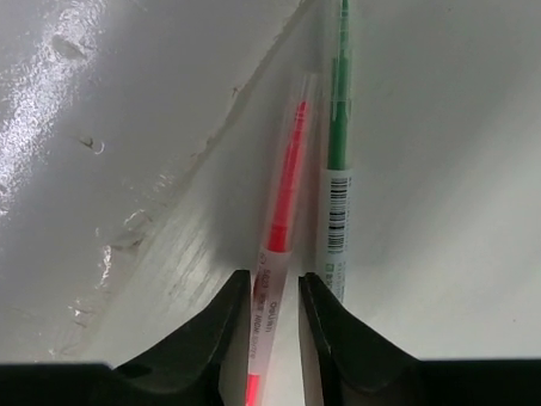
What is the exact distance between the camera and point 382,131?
13.6 centimetres

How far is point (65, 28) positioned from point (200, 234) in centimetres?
6.7

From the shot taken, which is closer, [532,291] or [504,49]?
[504,49]

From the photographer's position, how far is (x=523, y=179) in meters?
0.141

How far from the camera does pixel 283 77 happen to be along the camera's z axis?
0.129 m

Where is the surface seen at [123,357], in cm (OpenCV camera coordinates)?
(-5.1, 5.4, 16.4)

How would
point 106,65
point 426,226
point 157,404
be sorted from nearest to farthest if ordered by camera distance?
1. point 157,404
2. point 106,65
3. point 426,226

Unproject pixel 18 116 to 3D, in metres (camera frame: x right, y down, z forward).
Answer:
(-0.069, -0.024, 0.129)

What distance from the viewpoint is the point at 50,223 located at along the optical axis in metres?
0.142

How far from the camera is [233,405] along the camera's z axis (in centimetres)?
7.4

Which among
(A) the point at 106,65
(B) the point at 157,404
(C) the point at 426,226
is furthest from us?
(C) the point at 426,226

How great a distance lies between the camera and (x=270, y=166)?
5.43 inches

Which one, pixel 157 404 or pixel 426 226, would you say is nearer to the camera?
pixel 157 404

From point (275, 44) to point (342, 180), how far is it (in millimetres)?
42

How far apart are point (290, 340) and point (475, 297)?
0.065 metres

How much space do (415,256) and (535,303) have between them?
1.91 inches

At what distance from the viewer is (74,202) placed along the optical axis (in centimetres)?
13.9

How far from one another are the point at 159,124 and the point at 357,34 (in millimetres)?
59

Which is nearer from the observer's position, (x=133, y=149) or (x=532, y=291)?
(x=133, y=149)

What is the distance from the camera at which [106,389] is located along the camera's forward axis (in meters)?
0.033

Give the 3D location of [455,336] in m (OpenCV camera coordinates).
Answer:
(0.065, 0.047, 0.163)

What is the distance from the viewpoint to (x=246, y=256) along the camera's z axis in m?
0.149
